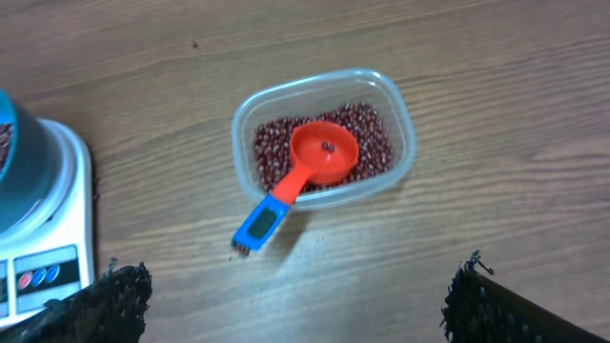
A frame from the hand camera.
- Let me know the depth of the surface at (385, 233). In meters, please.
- It's 0.316 m away.
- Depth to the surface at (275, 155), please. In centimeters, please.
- About 31.4 cm from the camera.
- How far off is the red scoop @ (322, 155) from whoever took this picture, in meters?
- Depth: 0.314 m.
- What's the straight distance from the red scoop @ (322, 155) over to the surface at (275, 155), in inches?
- Straight line: 1.9 in.
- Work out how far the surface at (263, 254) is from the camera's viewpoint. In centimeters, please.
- 32.0 cm or so.
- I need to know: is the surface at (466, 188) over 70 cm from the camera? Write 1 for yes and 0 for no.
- 0
